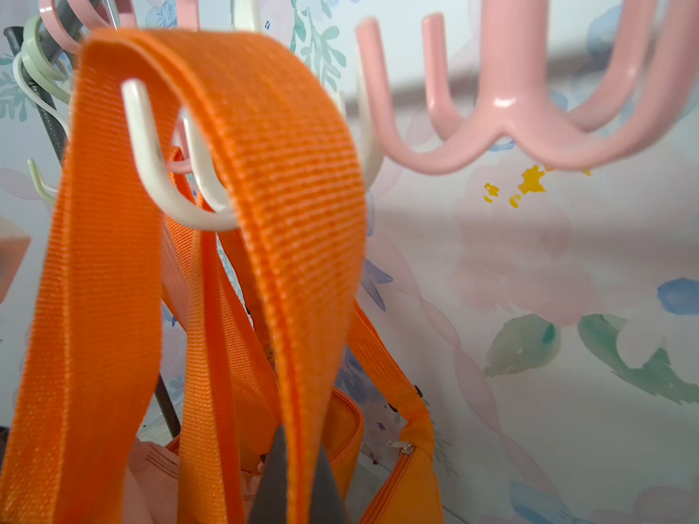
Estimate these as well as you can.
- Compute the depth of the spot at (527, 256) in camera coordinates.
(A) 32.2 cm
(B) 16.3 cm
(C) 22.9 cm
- (A) 32.2 cm
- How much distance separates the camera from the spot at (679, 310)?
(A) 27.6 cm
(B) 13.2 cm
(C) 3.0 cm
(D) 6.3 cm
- (A) 27.6 cm
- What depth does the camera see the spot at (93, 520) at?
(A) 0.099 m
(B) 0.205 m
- (A) 0.099 m
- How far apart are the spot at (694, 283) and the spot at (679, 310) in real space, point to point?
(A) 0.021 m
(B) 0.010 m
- (A) 0.021 m
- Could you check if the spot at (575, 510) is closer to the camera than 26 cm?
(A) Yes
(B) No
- (B) No
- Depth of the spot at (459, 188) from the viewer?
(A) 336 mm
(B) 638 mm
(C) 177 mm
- (A) 336 mm
